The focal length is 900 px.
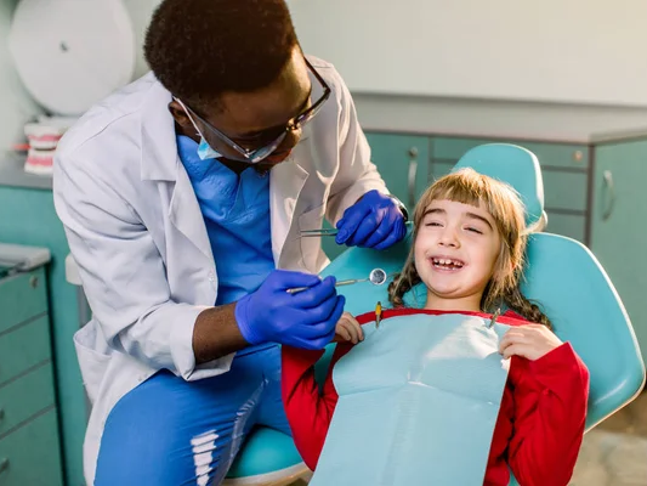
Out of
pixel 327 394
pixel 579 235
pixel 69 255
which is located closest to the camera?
pixel 327 394

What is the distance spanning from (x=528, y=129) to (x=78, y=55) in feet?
4.57

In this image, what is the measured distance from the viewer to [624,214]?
2745 mm

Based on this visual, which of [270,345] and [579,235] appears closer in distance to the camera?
[270,345]

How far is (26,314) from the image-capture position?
7.56 feet

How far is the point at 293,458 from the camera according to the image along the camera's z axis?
1593 millimetres

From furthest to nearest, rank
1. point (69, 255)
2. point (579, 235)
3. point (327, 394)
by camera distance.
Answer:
point (579, 235) → point (69, 255) → point (327, 394)

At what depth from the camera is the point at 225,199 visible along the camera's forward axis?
1.61m

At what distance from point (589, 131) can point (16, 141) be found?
1756 mm

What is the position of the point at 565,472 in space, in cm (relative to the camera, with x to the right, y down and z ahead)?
(36, 34, 133)

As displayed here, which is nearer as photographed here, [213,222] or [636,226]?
[213,222]

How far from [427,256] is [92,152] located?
601 millimetres

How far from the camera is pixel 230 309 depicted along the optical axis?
1.43 meters

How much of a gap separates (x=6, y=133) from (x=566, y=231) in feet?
5.59

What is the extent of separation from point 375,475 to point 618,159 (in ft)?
5.58

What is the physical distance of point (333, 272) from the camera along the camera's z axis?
1.73 m

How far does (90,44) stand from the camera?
265 cm

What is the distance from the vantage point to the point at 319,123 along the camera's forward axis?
1.71 meters

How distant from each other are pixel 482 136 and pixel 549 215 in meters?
0.32

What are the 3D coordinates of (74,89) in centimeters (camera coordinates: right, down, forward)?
(-74, -46, 269)

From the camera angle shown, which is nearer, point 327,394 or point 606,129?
point 327,394

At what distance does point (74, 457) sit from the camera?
8.15ft

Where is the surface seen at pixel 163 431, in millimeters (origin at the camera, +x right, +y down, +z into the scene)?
(-267, 315, 1508)
